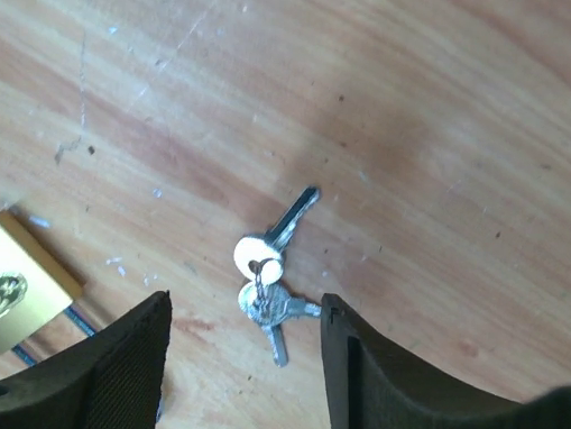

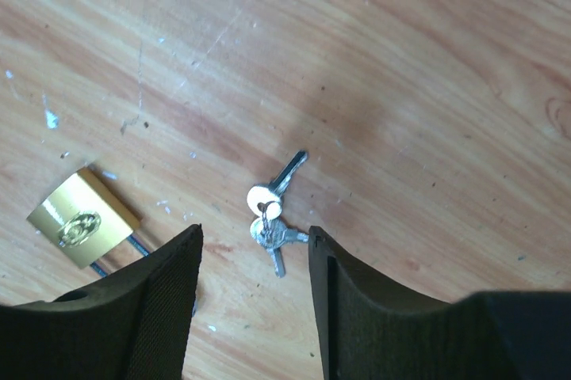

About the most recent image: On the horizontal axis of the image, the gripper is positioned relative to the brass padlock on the right.
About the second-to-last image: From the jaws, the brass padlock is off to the left as seen in the photo.
